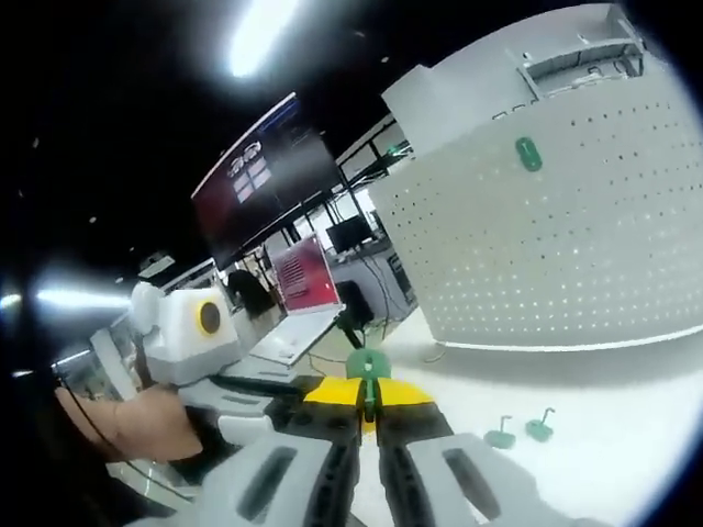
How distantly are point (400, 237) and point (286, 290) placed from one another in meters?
0.611

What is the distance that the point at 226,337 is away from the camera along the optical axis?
5.86 inches

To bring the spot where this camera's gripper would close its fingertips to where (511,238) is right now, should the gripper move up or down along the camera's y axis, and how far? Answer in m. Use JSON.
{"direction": "up", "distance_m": 0.099}

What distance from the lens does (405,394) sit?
0.086 m

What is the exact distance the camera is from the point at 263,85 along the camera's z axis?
5.245ft

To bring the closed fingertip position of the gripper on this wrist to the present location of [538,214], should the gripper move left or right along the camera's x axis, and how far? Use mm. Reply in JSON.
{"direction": "right", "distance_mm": 213}

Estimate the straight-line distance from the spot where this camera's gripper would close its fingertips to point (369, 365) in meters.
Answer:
0.011

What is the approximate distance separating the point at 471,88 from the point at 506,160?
270.5 centimetres

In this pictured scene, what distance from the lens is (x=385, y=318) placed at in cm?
273.4

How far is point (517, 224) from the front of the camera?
0.869ft

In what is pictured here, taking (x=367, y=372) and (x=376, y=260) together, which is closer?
(x=367, y=372)

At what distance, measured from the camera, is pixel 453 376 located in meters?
0.385

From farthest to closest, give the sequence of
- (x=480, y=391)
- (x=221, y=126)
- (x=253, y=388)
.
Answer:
(x=221, y=126) → (x=480, y=391) → (x=253, y=388)

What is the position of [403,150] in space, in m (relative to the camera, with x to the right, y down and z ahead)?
(0.628, -2.010, 3.536)

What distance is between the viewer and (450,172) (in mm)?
301

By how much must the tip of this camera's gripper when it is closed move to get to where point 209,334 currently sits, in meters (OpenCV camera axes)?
(-0.122, -0.010, 0.004)

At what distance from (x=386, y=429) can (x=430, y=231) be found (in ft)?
1.156

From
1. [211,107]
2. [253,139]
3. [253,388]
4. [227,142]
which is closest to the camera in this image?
[253,388]

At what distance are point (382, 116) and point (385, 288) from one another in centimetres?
282.7

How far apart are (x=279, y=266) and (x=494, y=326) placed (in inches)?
30.90

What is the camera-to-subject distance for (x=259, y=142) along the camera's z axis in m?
0.582

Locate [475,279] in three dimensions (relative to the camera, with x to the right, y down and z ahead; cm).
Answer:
(18.0, 1.6, 35.7)

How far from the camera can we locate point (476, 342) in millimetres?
415

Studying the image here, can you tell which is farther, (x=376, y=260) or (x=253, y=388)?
(x=376, y=260)

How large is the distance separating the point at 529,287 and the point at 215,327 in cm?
38.6

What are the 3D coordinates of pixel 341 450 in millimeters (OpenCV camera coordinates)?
(-7, 51, 51)

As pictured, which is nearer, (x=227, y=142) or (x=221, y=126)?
(x=221, y=126)
